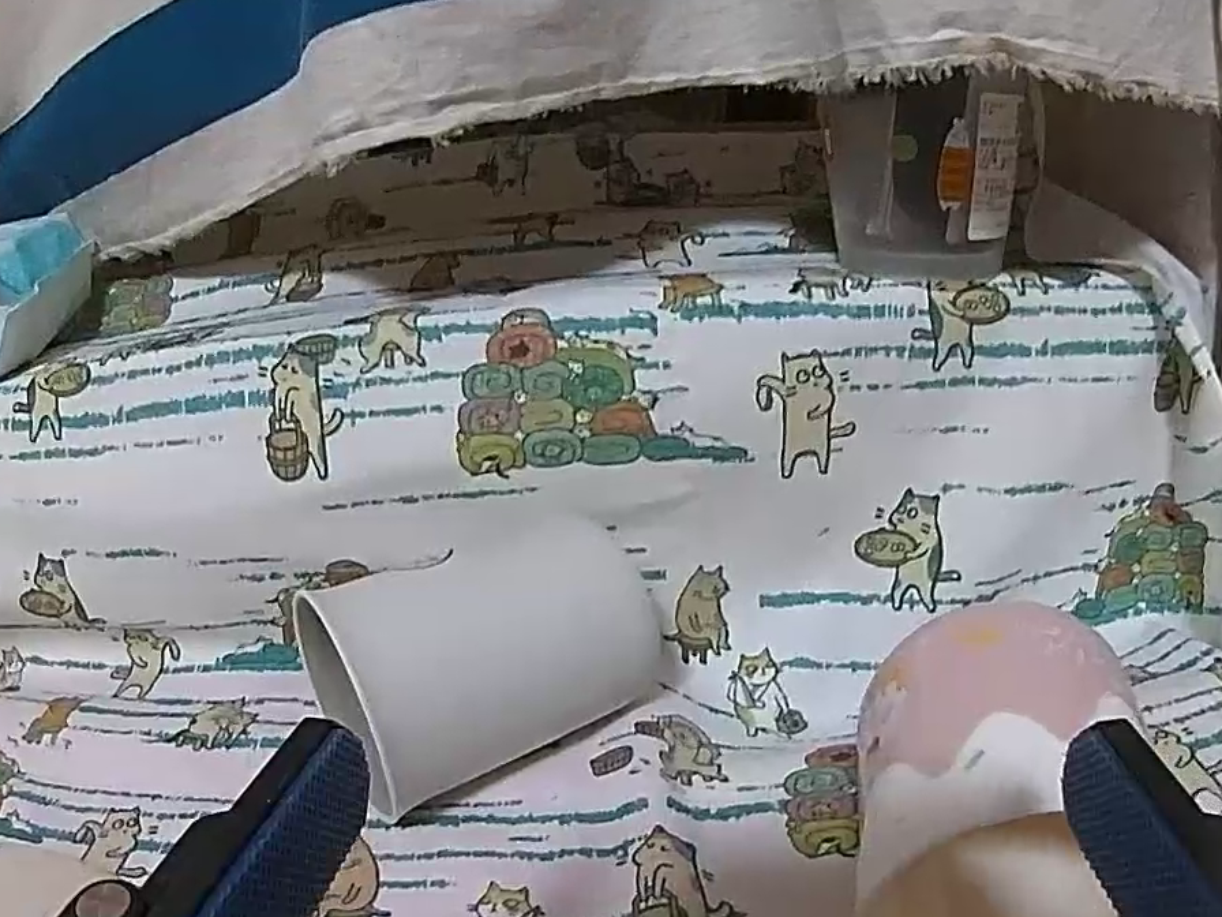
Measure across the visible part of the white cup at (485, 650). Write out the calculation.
Actual span ≈ 6.8 cm
Edges: (443, 561), (532, 750)
Apparent span = √((532 - 443)² + (750 - 561)²) = 209 px
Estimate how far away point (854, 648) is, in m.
0.35
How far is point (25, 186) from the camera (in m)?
0.31
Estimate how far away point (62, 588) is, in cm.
29.2
